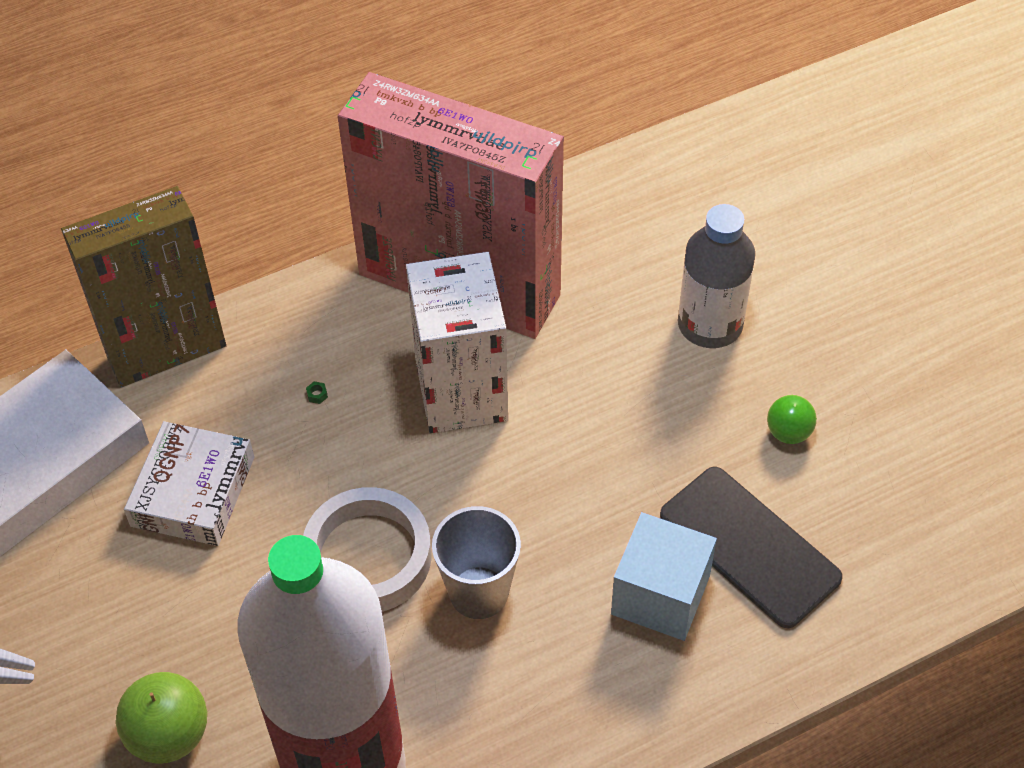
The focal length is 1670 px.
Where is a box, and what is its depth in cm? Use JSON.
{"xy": [454, 193], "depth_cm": 131.7}
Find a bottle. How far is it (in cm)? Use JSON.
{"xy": [716, 279], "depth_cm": 134.3}
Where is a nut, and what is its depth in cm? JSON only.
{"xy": [316, 387], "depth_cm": 139.5}
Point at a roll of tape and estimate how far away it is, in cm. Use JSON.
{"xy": [389, 509], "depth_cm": 131.4}
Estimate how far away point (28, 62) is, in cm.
271.9
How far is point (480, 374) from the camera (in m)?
1.32
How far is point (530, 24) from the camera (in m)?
2.76
